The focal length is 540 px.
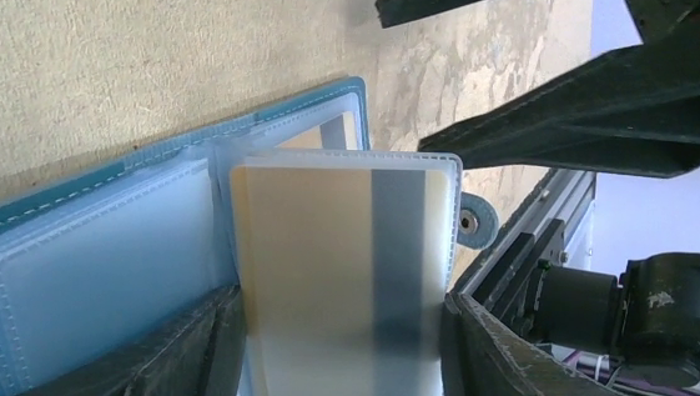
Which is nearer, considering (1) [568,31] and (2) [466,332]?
(2) [466,332]

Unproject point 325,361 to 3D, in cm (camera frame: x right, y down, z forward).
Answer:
(-0.7, 4.5, 14.6)

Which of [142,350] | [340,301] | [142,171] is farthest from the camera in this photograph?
[340,301]

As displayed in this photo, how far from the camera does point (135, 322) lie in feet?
0.384

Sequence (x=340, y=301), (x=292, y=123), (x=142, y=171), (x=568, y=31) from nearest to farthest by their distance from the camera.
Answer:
(x=142, y=171) → (x=340, y=301) → (x=292, y=123) → (x=568, y=31)

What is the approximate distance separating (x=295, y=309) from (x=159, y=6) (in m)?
0.081

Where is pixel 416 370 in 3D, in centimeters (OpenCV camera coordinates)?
(1.8, 4.7, 14.4)

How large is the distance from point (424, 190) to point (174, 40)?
0.070 metres

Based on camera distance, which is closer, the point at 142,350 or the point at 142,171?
the point at 142,350

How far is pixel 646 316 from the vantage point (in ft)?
1.169

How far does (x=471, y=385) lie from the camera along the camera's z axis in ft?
0.333

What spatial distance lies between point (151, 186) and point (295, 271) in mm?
41

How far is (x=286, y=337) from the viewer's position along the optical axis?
145 millimetres

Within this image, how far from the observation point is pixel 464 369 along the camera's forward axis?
109 millimetres

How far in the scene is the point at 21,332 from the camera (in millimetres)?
97

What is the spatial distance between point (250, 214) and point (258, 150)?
17 mm

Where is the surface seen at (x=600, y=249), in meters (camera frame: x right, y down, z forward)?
(0.327, 0.067, 0.687)

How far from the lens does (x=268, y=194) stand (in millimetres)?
132

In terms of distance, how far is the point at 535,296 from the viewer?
0.407 meters

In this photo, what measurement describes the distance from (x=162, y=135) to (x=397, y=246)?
63 millimetres

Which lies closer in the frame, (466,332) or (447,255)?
(466,332)

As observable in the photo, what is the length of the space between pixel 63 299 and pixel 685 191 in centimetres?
67.4

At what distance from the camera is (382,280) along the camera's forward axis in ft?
0.446
